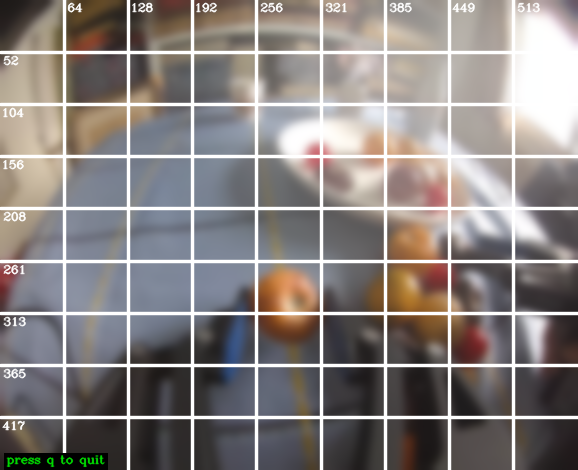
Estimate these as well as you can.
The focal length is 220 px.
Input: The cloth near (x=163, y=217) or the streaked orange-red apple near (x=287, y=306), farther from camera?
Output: cloth
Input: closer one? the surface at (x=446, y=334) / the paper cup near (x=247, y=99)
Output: surface at (x=446, y=334)
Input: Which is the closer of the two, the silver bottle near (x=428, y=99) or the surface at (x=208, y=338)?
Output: surface at (x=208, y=338)
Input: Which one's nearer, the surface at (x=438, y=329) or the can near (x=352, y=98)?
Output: surface at (x=438, y=329)
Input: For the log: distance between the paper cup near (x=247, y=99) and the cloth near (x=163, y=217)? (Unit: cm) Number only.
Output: 29.8
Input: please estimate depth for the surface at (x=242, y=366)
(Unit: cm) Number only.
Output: 11.7
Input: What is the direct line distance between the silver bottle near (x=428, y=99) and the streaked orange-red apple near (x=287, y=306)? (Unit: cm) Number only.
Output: 50.0
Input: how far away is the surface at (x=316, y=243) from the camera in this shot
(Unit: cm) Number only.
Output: 18.4
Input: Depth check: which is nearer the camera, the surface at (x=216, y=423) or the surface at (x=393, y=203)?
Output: surface at (x=216, y=423)
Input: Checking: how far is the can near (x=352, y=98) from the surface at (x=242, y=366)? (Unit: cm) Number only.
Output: 49.6
